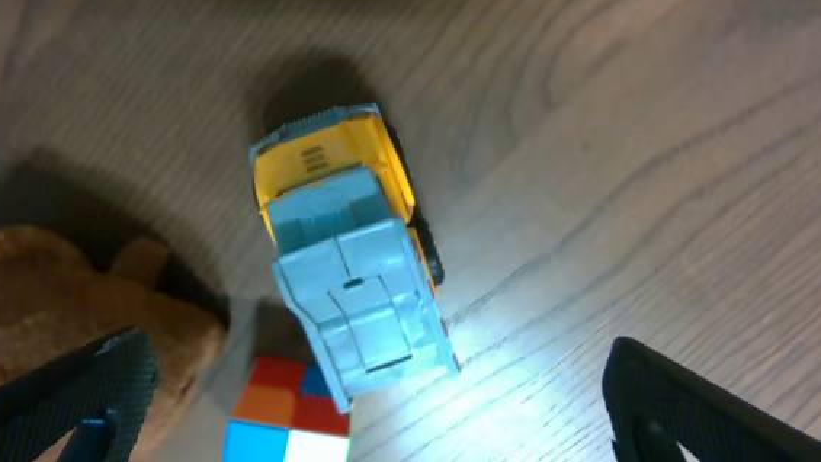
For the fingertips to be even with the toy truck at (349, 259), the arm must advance 2 in.
